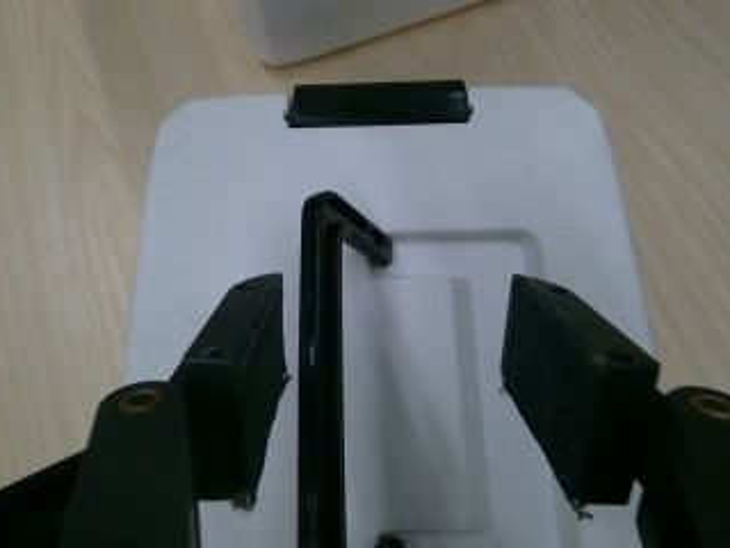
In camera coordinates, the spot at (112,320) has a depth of nineteen centimetres.
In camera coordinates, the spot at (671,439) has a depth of six centimetres.
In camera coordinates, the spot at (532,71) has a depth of twenty-three centimetres.
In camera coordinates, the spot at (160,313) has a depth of seventeen centimetres.
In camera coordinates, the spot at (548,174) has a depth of eighteen centimetres.
